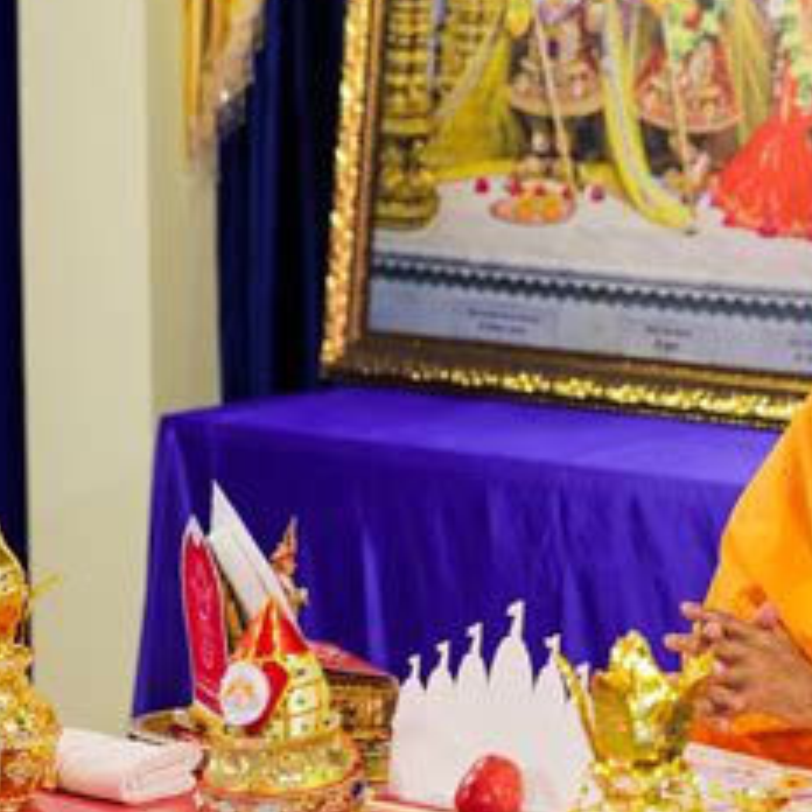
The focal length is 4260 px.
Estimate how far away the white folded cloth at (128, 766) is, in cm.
451.8
